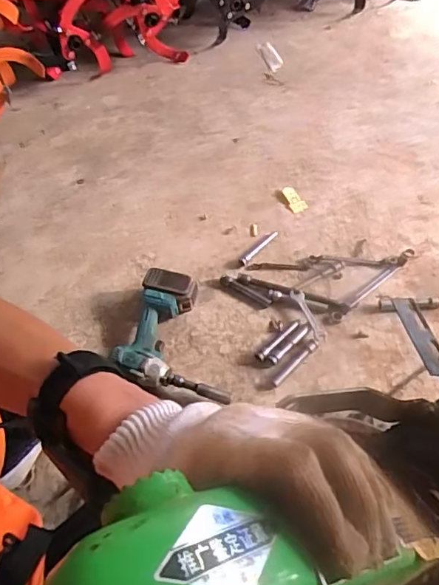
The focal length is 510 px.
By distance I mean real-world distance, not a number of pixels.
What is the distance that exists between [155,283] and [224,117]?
2.150 feet

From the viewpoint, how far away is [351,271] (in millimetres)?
1172

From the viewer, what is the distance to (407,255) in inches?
46.54

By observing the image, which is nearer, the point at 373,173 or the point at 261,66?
the point at 373,173

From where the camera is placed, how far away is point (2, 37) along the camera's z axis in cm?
152.8

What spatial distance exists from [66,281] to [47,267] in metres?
0.079

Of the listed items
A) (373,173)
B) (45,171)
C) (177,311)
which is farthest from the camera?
(45,171)

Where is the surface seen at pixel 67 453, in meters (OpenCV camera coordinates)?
(-0.111, 0.116, 0.375)

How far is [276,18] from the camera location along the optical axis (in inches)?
67.82

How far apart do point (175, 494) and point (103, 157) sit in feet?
4.482

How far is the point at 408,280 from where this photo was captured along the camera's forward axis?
1158 mm

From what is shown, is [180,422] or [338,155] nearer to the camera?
[180,422]

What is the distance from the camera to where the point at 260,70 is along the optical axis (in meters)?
1.597

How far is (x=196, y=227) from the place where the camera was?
1286 mm

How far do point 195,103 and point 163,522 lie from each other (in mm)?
1493

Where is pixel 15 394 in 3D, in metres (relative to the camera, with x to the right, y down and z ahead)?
(-0.151, 0.075, 0.377)

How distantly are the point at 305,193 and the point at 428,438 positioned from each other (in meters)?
0.970

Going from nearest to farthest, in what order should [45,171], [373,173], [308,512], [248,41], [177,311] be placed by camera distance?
1. [308,512]
2. [177,311]
3. [373,173]
4. [45,171]
5. [248,41]

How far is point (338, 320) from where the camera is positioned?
3.676 feet

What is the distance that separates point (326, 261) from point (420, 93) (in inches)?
26.37

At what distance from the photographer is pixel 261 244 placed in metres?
1.226

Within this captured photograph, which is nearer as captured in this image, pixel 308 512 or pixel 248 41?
pixel 308 512

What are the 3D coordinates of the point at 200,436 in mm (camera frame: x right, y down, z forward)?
(-11, 82, 294)
